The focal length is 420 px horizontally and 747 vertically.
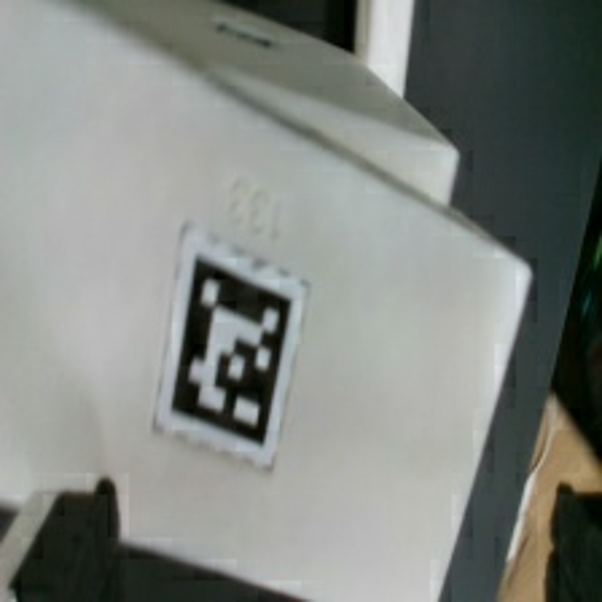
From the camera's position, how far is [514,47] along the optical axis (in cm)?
25.1

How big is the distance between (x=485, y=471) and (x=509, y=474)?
0.069 feet

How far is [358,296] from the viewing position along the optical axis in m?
0.09

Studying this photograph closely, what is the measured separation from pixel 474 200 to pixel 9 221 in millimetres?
253

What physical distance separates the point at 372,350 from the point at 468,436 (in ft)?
0.09

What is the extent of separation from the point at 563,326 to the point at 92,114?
12.65 inches

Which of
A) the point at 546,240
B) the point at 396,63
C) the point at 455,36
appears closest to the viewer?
the point at 396,63

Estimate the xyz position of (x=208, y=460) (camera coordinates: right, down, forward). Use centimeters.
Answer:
(-2.1, 2.0, 9.0)

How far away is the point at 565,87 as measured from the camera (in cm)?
26.1

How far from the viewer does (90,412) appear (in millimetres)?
84

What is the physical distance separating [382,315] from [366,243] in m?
0.01

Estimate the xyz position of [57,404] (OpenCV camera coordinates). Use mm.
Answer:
(-48, 12, 82)

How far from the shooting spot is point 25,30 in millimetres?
69

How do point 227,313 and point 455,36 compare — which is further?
point 455,36

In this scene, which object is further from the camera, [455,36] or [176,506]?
[455,36]

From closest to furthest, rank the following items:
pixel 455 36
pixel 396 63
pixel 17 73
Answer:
pixel 17 73 < pixel 396 63 < pixel 455 36

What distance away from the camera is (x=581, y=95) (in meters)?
0.26

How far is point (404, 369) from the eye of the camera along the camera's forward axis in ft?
0.32

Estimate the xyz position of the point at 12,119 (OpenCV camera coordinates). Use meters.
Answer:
(-0.049, -0.017, 0.072)

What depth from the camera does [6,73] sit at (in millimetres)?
70

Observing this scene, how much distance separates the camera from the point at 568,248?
0.951ft
